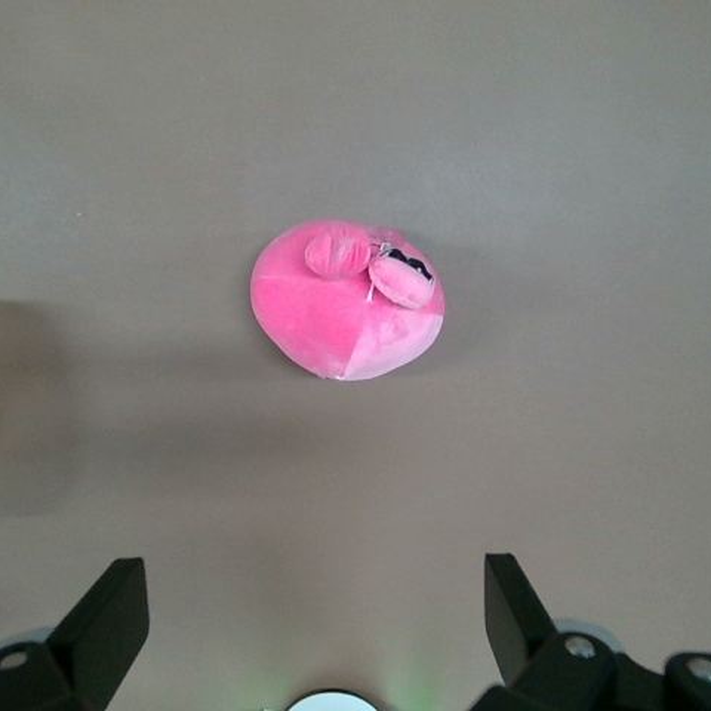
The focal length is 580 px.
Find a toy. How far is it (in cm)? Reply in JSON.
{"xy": [348, 301], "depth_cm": 48.1}
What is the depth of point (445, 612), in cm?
69.5
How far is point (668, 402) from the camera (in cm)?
64.4
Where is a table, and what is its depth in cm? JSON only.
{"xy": [316, 594], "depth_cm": 69.4}
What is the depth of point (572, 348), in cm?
63.6
